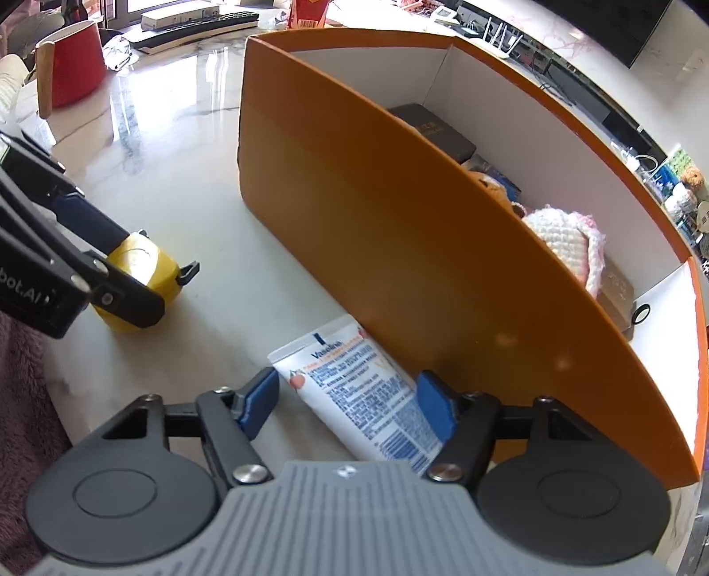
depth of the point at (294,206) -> around 16.6 cm
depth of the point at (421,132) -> around 24.6 cm
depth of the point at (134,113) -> around 23.6 cm
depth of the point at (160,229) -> around 18.5 cm
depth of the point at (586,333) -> around 8.5 cm
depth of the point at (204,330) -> around 16.4 cm
